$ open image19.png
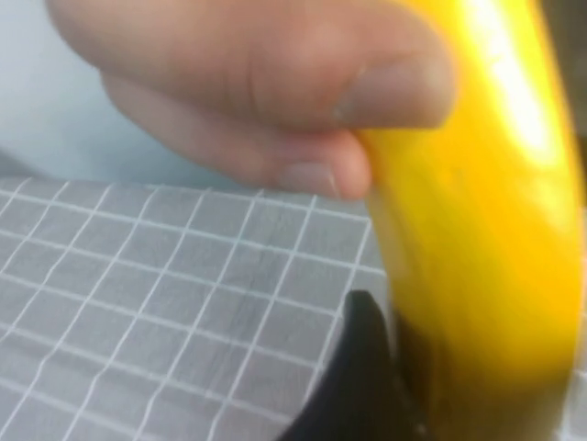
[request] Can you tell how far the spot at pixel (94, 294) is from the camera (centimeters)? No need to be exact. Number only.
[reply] 50
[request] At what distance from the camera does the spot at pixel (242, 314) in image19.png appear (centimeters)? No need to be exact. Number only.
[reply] 46
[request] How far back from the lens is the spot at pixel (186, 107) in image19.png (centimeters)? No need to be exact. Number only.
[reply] 10
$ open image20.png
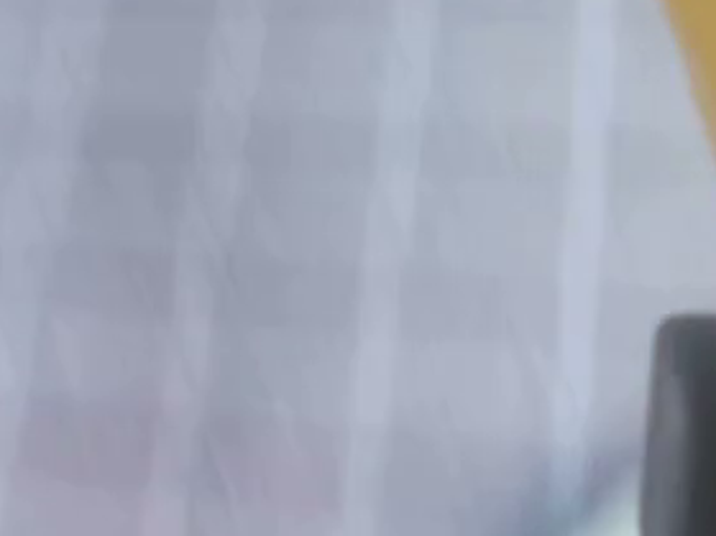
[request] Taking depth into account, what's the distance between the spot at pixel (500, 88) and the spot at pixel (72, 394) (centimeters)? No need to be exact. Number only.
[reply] 15
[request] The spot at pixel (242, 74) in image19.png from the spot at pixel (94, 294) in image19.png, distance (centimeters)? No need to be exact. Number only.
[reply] 46
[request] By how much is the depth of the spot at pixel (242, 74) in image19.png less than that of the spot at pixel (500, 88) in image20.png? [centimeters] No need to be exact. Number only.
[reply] 35
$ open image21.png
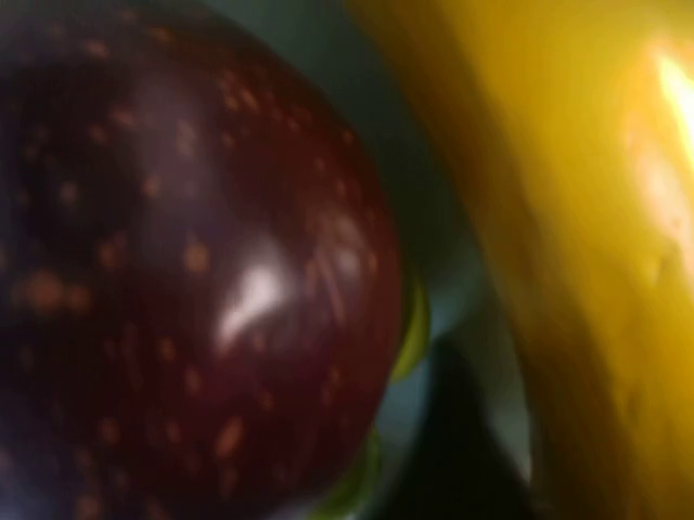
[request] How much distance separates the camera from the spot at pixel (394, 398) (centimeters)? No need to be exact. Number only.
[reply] 9
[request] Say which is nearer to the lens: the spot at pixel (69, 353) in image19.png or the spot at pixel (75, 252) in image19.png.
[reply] spot at pixel (69, 353) in image19.png
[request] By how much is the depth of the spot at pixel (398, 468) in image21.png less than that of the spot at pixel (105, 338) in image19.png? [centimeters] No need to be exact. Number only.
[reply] 39
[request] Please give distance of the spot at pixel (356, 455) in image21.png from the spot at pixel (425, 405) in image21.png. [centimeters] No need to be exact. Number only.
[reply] 2
